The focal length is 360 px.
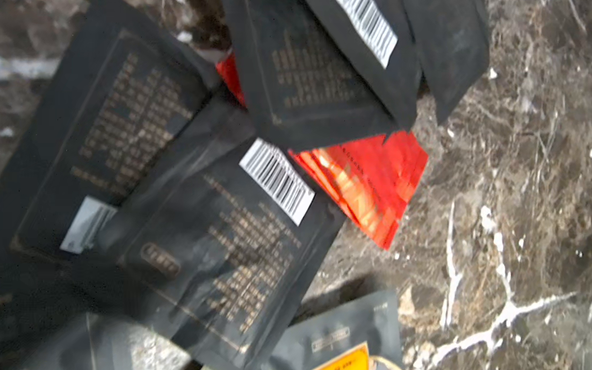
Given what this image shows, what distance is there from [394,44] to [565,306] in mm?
271

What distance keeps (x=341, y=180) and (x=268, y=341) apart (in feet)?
0.221

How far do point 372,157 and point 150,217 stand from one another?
9.1 cm

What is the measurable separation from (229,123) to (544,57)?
0.780 ft

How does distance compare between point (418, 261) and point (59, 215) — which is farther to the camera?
point (418, 261)

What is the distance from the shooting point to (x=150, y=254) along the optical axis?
11.5cm

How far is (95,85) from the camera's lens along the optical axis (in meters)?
0.111

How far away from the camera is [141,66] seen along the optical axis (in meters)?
0.117

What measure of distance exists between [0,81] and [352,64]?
11.1 cm

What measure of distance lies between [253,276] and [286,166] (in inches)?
1.65

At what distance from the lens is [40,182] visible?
0.344 ft

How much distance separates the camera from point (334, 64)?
0.436 ft

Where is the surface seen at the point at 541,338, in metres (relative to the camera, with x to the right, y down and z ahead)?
(0.191, 0.112, 0.272)

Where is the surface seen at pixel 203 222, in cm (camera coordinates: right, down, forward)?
(-3.2, 1.2, 12.4)

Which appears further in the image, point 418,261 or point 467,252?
point 467,252

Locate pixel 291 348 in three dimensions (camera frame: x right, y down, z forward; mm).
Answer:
(-2, 66, 152)

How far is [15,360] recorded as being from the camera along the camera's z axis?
0.105 metres

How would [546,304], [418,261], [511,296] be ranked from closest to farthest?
1. [418,261]
2. [511,296]
3. [546,304]

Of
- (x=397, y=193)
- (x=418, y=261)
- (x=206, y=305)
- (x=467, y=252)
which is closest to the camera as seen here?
(x=206, y=305)

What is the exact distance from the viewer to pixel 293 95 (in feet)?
0.402

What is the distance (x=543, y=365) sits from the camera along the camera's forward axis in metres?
0.277

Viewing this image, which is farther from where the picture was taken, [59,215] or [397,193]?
[397,193]

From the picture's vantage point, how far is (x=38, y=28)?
4.29 inches
